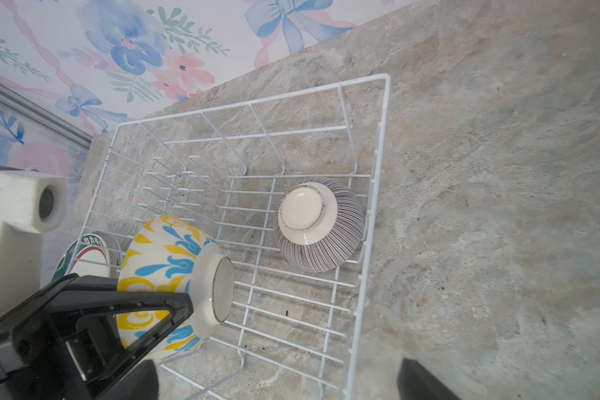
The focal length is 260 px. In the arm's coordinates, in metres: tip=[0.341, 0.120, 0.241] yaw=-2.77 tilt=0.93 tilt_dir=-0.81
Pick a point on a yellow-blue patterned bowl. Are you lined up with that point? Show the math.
Yellow-blue patterned bowl: pixel (166, 253)
Where the gripper would land, going straight down: (367, 347)
Gap right in the picture ≈ -0.108 m
Gap up in the picture ≈ 0.066 m
Picture right, in the arm's axes = (cos(yaw), sin(yaw)) = (cos(-2.77), sin(-2.77)) = (-0.932, -0.363)
Picture up, in the arm's axes = (-sin(yaw), cos(yaw)) = (0.363, -0.932)
Move = gap right × picture right + gap up × picture up = -0.108 × (-0.932, -0.363) + 0.066 × (0.363, -0.932) = (0.125, -0.022) m
Target = tip + move = (0.341, 0.120) + (0.125, -0.022) = (0.466, 0.098) m
Length of the move = √(0.125² + (-0.022)²) = 0.127 m
Lined up (within 0.02 m)? 0.127 ≥ 0.02, so no
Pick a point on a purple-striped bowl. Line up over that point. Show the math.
Purple-striped bowl: pixel (316, 225)
Where the gripper would land, going straight down: (367, 347)
Gap right in the picture ≈ -0.025 m
Gap up in the picture ≈ 0.112 m
Picture right, in the arm's axes = (cos(yaw), sin(yaw)) = (cos(-2.77), sin(-2.77)) = (-0.932, -0.363)
Picture up, in the arm's axes = (-sin(yaw), cos(yaw)) = (0.363, -0.932)
Move = gap right × picture right + gap up × picture up = -0.025 × (-0.932, -0.363) + 0.112 × (0.363, -0.932) = (0.064, -0.095) m
Target = tip + move = (0.341, 0.120) + (0.064, -0.095) = (0.405, 0.025) m
Length of the move = √(0.064² + (-0.095)²) = 0.115 m
Lined up already (within 0.02 m)? 0.115 ≥ 0.02, so no
